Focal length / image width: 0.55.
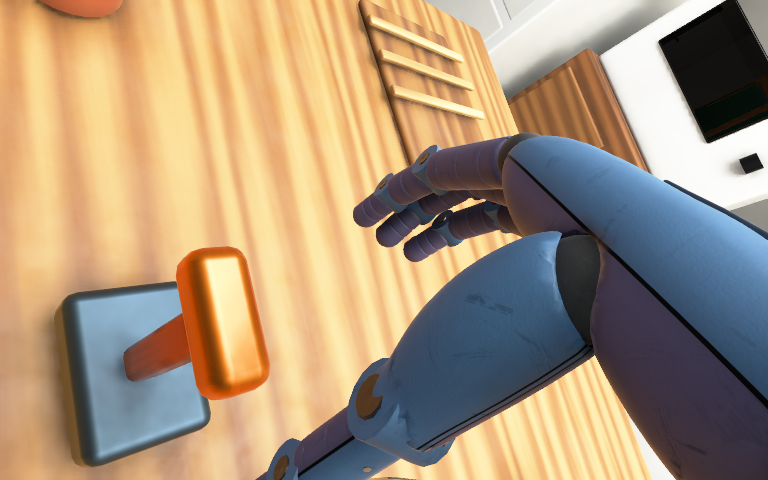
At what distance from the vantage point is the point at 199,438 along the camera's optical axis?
0.29 meters

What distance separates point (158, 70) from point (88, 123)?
8.3 centimetres

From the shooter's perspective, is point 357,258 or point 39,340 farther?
point 357,258

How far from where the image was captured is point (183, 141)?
35.9 centimetres

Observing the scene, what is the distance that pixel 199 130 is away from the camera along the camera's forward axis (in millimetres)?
373

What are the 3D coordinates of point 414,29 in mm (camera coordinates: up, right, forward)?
(330, 48, 676)

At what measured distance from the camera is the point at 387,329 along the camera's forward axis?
44.0 centimetres

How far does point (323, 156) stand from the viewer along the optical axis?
0.46 meters

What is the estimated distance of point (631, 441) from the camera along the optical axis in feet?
2.37

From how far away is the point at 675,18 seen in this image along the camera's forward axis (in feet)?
4.32

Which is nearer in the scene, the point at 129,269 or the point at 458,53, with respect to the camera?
the point at 129,269

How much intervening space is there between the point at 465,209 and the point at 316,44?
0.40 metres

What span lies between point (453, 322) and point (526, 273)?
0.059ft

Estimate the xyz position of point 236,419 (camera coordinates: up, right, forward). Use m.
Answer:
(-0.129, -0.106, 0.311)

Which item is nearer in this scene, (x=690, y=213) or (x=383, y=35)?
(x=690, y=213)

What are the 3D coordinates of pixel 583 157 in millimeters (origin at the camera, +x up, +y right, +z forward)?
(20, 47, 102)

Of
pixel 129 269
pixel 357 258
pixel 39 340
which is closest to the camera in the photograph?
pixel 39 340

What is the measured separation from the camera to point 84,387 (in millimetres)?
228

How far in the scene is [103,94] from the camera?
1.076 feet

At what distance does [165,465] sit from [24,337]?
0.11 m

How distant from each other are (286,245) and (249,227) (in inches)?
1.46

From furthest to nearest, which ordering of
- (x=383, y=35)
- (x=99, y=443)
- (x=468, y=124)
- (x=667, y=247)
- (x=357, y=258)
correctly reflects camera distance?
(x=468, y=124) > (x=383, y=35) > (x=357, y=258) > (x=99, y=443) > (x=667, y=247)

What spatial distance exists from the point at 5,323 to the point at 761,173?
5.251ft
